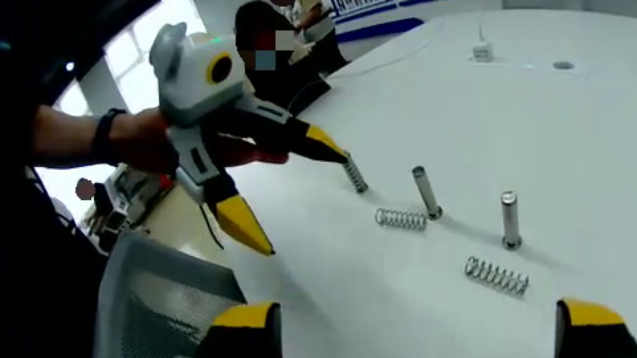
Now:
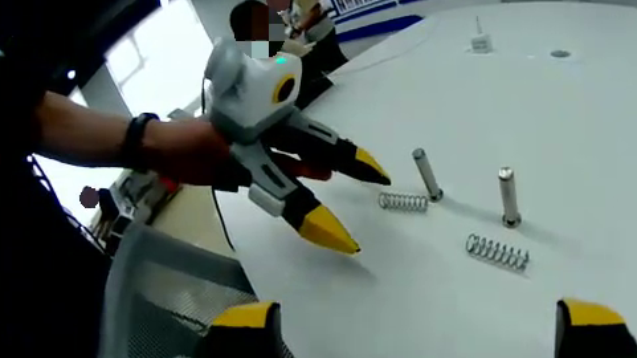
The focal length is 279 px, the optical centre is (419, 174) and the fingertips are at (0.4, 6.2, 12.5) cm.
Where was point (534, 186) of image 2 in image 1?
[535, 206]
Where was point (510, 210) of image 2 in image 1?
[511, 233]
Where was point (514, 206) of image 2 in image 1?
[515, 229]
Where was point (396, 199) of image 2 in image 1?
[394, 216]
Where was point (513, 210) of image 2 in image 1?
[514, 233]
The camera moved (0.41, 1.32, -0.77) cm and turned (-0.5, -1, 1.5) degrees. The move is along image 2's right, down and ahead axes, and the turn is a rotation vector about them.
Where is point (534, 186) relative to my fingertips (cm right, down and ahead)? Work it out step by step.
In image 1: (535, 206)
Lens distortion: too large to triangulate
Depth ≈ 25.0 cm
Right of the camera ≈ 11.0 cm
Down from the camera ≈ 1.1 cm
Offset = (right, down, depth) − fingertips = (11.0, 1.1, 25.0) − (0.4, 6.2, 12.5) = (10.6, -5.1, 12.5) cm
Between the fingers? no
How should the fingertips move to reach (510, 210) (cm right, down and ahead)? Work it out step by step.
In image 1: (511, 233)
Lens distortion: too large to triangulate
Depth ≈ 21.5 cm
Right of the camera ≈ 7.3 cm
Down from the camera ≈ 2.9 cm
Offset = (right, down, depth) − fingertips = (7.3, 2.9, 21.5) − (0.4, 6.2, 12.5) = (6.9, -3.3, 9.0) cm
Between the fingers? no
